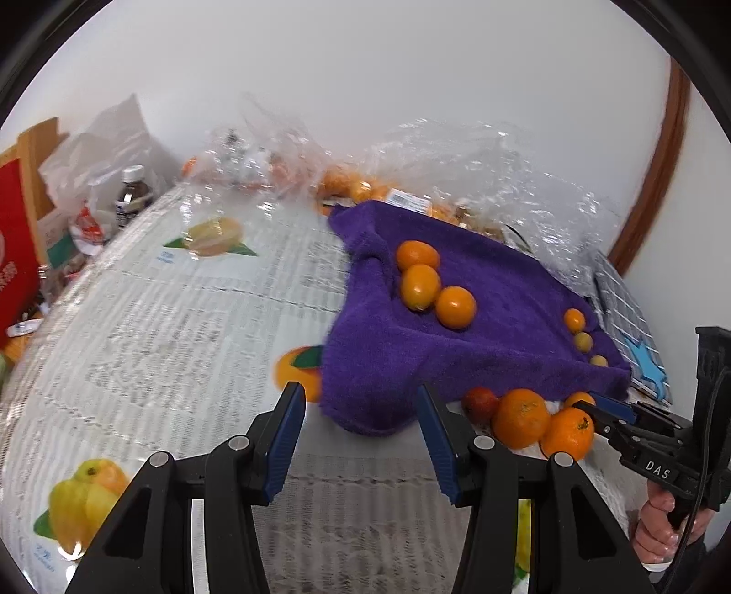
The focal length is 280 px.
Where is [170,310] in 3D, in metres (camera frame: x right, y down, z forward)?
(-0.130, -0.005, 0.160)

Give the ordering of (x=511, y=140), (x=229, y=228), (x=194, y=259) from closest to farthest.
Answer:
1. (x=194, y=259)
2. (x=229, y=228)
3. (x=511, y=140)

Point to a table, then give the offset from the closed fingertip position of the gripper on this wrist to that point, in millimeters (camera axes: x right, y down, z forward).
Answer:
(159, 320), offset (-133, -33, 20)

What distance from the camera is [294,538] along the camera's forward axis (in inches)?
3.62

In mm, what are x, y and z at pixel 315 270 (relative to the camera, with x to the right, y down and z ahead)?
(-39, -39, 235)

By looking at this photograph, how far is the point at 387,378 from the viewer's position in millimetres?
147

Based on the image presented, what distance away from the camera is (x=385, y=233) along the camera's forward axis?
0.967 feet

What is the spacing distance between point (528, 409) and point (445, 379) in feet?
0.201

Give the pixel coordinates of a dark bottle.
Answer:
[133, 191]

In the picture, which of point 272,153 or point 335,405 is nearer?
point 335,405

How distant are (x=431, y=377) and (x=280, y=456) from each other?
0.347 ft

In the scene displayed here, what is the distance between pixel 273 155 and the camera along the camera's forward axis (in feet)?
0.888

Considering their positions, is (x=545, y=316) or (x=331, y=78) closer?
(x=545, y=316)

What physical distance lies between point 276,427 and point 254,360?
82mm

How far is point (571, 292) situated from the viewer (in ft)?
1.078

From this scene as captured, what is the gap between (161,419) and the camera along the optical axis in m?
0.110

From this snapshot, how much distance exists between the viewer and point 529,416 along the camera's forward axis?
0.481 feet

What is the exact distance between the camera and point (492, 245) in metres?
0.338

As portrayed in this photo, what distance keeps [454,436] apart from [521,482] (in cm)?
2.7
